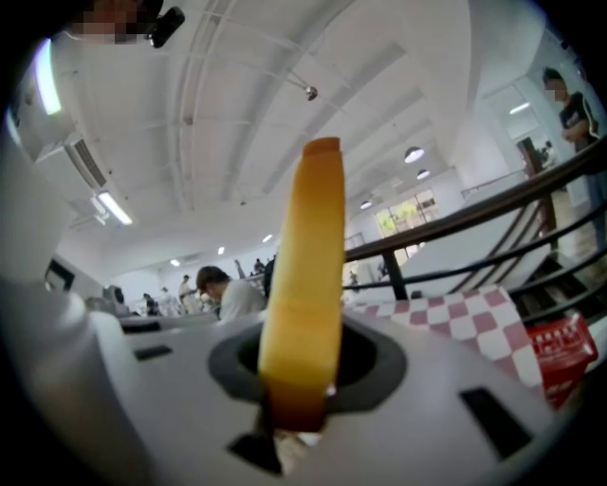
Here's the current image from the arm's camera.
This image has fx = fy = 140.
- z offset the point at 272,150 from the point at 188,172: 0.92 metres
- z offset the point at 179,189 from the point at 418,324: 2.07 metres
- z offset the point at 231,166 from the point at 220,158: 0.39 metres
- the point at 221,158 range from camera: 2.59 metres
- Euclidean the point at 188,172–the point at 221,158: 0.77 metres
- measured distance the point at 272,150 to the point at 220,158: 1.23 metres
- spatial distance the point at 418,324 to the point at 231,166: 3.95 metres
